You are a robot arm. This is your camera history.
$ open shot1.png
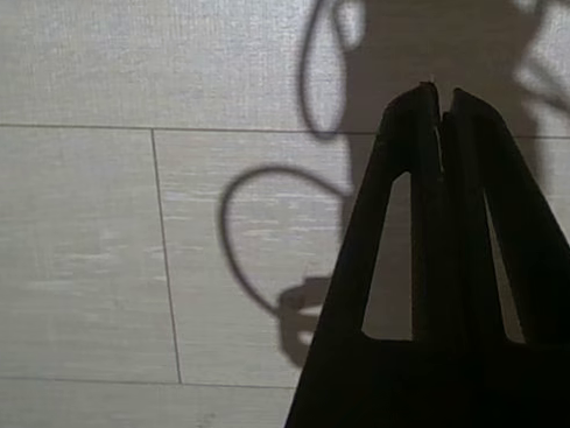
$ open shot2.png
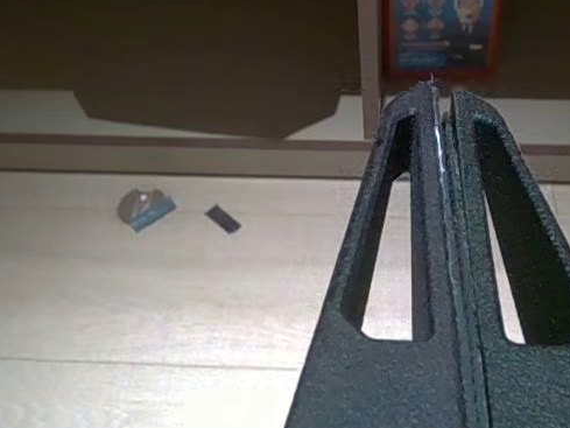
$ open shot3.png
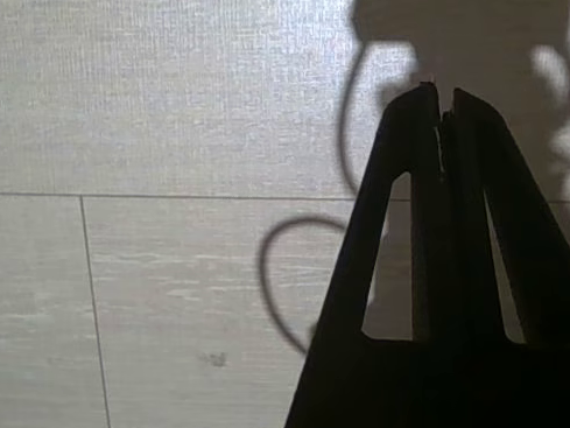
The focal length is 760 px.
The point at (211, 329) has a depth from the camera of 550 millimetres.
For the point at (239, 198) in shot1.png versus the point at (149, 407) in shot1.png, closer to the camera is the point at (239, 198) in shot1.png.
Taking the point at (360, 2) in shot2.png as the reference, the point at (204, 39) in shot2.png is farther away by 277 millimetres.
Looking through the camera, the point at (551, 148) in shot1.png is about 445 millimetres away.
